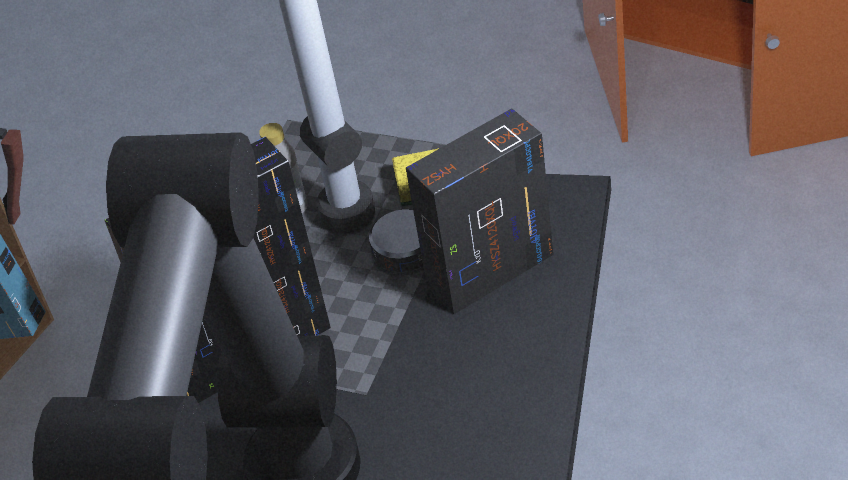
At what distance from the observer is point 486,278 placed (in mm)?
1957

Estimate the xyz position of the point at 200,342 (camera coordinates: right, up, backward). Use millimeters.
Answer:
(-260, -119, -1854)

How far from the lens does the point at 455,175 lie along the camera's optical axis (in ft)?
6.000

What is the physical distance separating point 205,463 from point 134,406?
0.092m

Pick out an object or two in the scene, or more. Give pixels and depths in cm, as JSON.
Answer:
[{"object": "box", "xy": [481, 209], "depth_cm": 187.6}]

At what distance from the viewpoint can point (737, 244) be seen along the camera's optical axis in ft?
10.528

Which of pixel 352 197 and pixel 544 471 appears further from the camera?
pixel 352 197

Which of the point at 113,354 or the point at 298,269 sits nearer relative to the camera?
the point at 113,354

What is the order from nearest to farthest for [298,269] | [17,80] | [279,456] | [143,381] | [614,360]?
[143,381], [279,456], [298,269], [614,360], [17,80]

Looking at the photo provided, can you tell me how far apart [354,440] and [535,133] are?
1.351ft

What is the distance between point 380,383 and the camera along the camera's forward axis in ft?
6.235

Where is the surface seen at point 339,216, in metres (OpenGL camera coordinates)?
(-0.109, 0.030, -2.057)

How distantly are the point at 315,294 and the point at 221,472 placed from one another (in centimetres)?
24.1

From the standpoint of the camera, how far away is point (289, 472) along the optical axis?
1.769 meters

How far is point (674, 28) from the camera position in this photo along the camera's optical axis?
367.9 centimetres

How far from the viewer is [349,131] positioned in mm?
1973

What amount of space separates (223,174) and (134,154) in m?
0.083

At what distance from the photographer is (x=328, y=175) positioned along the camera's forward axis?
202.5cm
